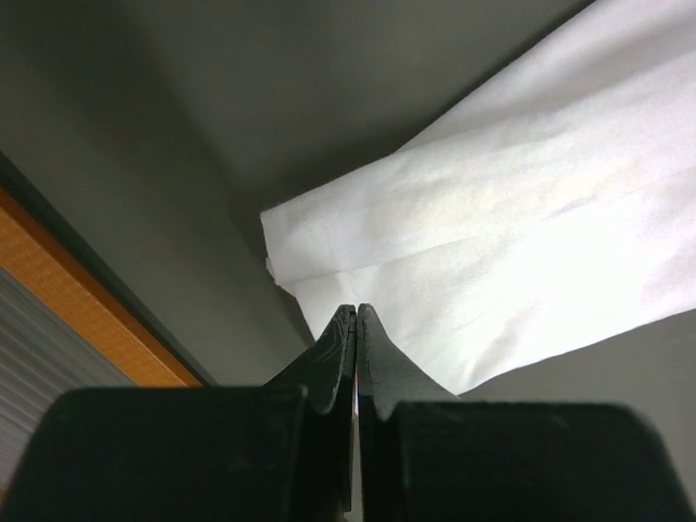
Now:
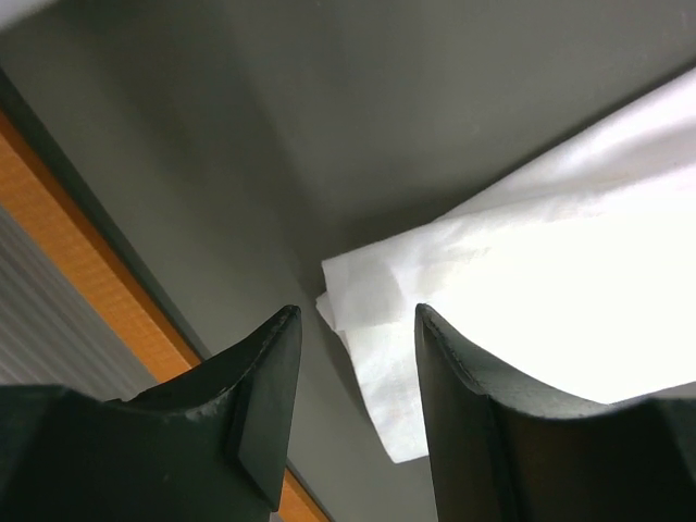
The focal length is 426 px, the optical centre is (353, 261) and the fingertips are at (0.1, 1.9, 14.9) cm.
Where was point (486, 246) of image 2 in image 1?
[434, 181]
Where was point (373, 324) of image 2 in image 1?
[318, 275]
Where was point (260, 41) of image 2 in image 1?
out of view
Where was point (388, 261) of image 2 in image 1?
[331, 206]
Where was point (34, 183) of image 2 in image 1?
out of view
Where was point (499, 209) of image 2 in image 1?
[447, 139]
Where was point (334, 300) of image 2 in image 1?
[273, 253]
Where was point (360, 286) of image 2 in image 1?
[301, 236]
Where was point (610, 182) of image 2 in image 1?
[563, 99]
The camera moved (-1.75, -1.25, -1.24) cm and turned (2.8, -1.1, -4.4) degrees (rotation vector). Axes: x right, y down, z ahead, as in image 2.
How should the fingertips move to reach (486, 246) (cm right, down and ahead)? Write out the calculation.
Match in image 1: (434, 181)
Lens distortion: small
With the camera's turn undone = (434, 181) rotated by (-2.8, 1.1, 4.4) degrees = (447, 209)
Parallax in x = 447 - 486 = -39 px
Pixels from centre = 447 - 353 = 94 px
Depth = (focal length · move right - pixels from centre · move ahead) / parallax = (426 · (-1.75) - 94 · (-1.24)) / (-39) = (-745.5 - (-116.56)) / (-39) = -628.94 / (-39) = 16.1 cm
Right of the camera = (x - centre x) · depth / focal length = (486 - 353) · 16.1 / 426 = 5.0 cm
Down from the camera = (y - centre y) · depth / focal length = (246 - 261) · 16.1 / 426 = -0.6 cm
From the fingertips = (right, down, depth) - fingertips = (5.0, -0.6, 16.1) - (0.1, 1.9, 14.9) = (4.9, -2.5, 1.2) cm
Between the fingers? no
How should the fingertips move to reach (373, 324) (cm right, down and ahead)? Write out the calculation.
Match in image 1: (318, 275)
Lens distortion: small
With the camera's turn undone = (318, 275) rotated by (-2.8, 1.1, 4.4) degrees = (324, 293)
Parallax in x = 324 - 373 = -49 px
Pixels from centre = 324 - 353 = -29 px
Depth = (focal length · move right - pixels from centre · move ahead) / parallax = (426 · (-1.75) - (-29) · (-1.24)) / (-49) = (-745.5 - 35.96) / (-49) = -781.46 / (-49) = 15.9 cm
Right of the camera = (x - centre x) · depth / focal length = (373 - 353) · 15.9 / 426 = 0.7 cm
Down from the camera = (y - centre y) · depth / focal length = (324 - 261) · 15.9 / 426 = 2.4 cm
From the fingertips = (right, down, depth) - fingertips = (0.7, 2.4, 15.9) - (0.1, 1.9, 14.9) = (0.6, 0.5, 1.0) cm
Between the fingers? maybe
